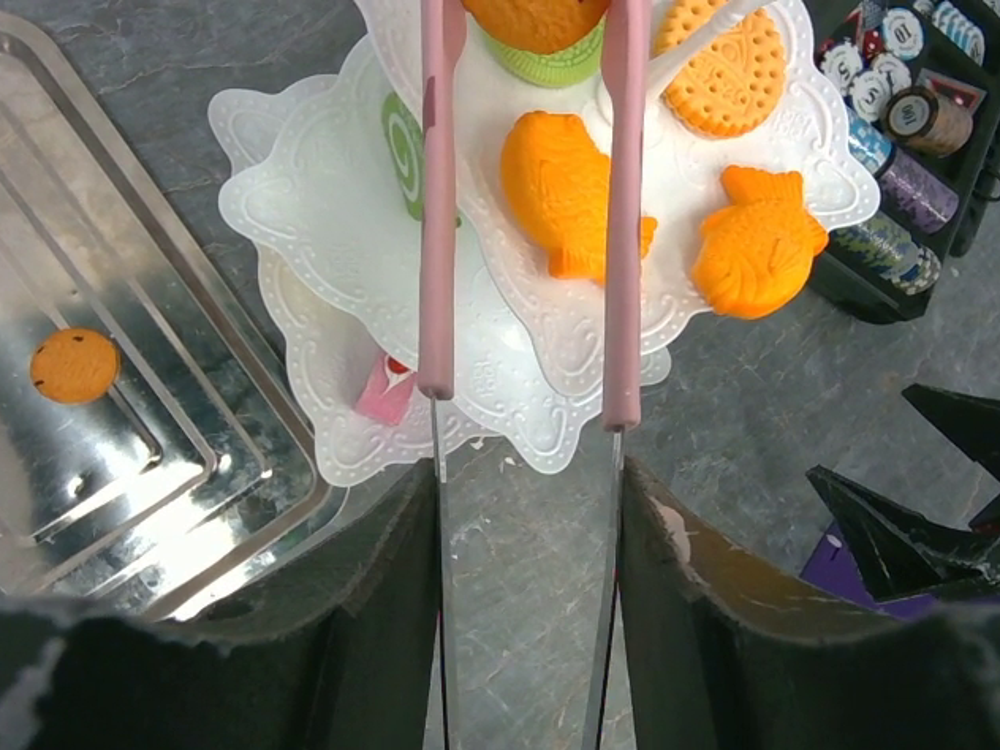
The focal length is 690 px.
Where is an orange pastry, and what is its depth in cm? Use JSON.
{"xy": [766, 238], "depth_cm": 21.0}
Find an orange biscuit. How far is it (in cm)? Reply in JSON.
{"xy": [725, 90], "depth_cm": 22.1}
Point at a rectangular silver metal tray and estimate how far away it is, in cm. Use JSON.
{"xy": [128, 499], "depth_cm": 39.4}
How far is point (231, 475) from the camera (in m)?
0.41
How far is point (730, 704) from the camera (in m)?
0.06
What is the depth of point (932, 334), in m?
0.59
